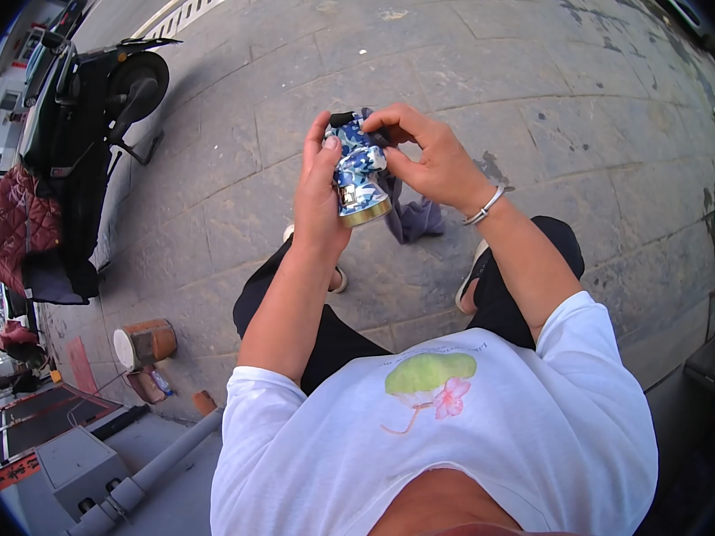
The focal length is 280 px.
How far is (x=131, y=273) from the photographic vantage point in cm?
105.6

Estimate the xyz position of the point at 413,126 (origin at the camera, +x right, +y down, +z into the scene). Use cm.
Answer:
(4.8, -12.2, 21.2)

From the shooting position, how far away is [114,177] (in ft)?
3.594

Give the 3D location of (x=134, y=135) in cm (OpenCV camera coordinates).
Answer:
(-125.2, -74.4, 103.5)

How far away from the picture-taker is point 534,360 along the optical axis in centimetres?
23.5

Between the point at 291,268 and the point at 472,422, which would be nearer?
the point at 472,422

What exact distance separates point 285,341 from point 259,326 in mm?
35

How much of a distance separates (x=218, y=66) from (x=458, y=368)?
4.818 feet

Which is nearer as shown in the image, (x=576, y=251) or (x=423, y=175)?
(x=423, y=175)

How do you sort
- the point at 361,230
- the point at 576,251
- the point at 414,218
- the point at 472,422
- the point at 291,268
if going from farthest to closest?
the point at 361,230 → the point at 414,218 → the point at 576,251 → the point at 291,268 → the point at 472,422

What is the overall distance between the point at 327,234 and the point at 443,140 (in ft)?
0.445

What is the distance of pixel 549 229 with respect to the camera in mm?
341

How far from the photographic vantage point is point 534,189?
0.688m

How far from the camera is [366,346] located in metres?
0.512

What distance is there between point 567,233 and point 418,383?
1.036 feet

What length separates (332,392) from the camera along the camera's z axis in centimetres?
30.4

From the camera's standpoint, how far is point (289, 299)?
284 millimetres

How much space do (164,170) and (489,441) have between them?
1408mm

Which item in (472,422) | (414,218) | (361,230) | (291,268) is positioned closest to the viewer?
(472,422)

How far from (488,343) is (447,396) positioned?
0.117 m

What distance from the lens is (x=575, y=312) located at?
0.757 feet

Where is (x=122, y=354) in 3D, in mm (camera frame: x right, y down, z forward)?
(-910, 335, 738)

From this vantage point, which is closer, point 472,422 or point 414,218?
point 472,422
